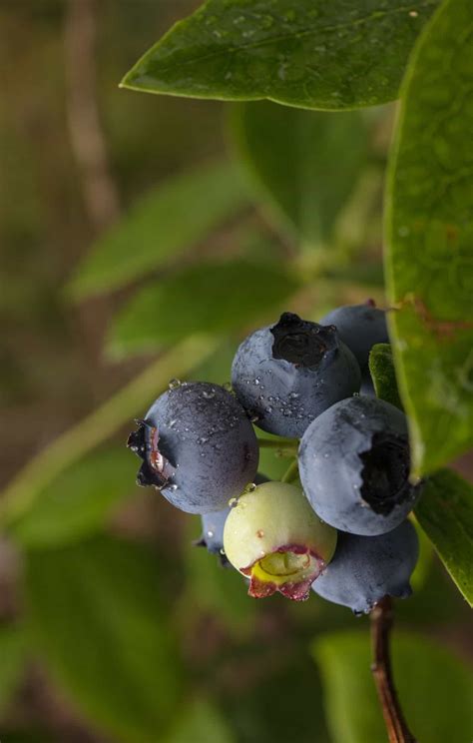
The unripe green berry located at [277, 540] and the blueberry cluster located at [322, 476] sit about 1.0 cm from each other.
The range from the camera to the blueberry cluster located at [322, 476] is 13.0 cm.
The photo places the unripe green berry located at [277, 540] at a depth of 13.5 cm.
The camera sees the blueberry located at [358, 466] at a depth of 12.8 cm.
The blueberry located at [358, 466] and pixel [238, 39] are 4.9 cm apart.
The distance from the camera to pixel [395, 24] is 15.0 cm.
The camera depth at pixel [190, 73] is 13.9 cm.
